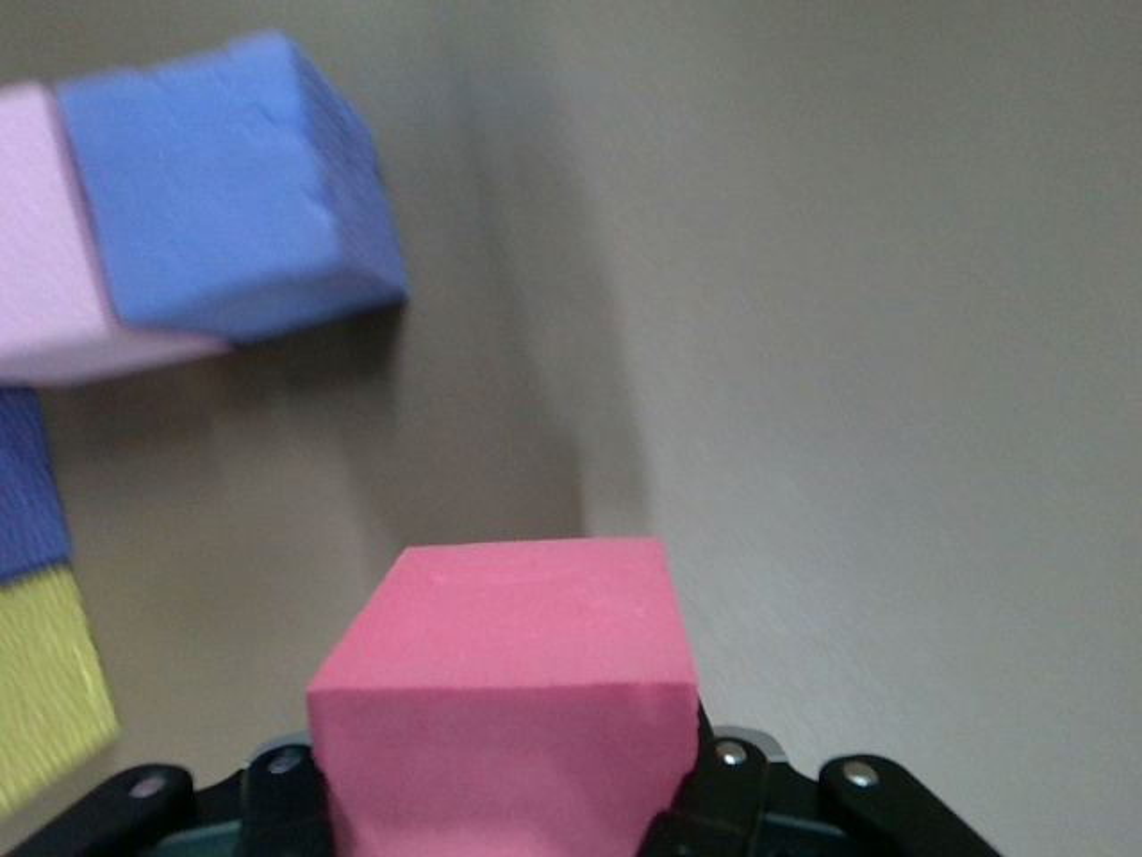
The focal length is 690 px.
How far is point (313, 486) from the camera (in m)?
0.228
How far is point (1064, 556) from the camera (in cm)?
22.2
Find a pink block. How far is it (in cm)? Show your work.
Position in the image: (505, 704)
Edges: (309, 698), (696, 698)
Size in the image = 696 - 309 = 387 px
Physical size ~ 5.7 cm
Depth = focal length * physical size / size in the image = 690 * 5.7 / 387 = 10.2 cm
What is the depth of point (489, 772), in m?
0.102
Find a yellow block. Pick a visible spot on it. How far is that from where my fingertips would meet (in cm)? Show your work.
Where the fingertips would meet: pixel (529, 683), depth ~ 16.4 cm
Yellow block: pixel (57, 715), depth ~ 21.7 cm
Ahead = object depth - fingertip depth = 21.7 - 16.4 = 5.3 cm
Right of the fingertips ~ -15.3 cm
Down from the fingertips ~ 3.0 cm
Distance = sqrt(ahead**2 + right**2 + down**2) = sqrt(5.3**2 + (-15.3)**2 + 3.0**2) = 16.5 cm
